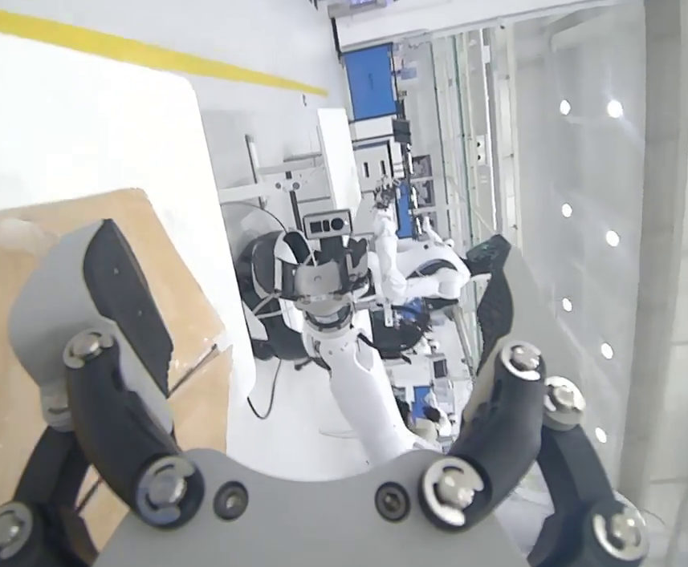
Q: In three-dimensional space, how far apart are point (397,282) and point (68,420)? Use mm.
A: 1927 millimetres.
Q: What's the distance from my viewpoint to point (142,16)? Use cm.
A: 140.5 centimetres.
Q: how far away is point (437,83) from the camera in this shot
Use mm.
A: 6261 millimetres.
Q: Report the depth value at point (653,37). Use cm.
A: 429.6 centimetres.
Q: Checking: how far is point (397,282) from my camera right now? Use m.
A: 1.976 metres.
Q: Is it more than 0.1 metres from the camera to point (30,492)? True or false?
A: False.
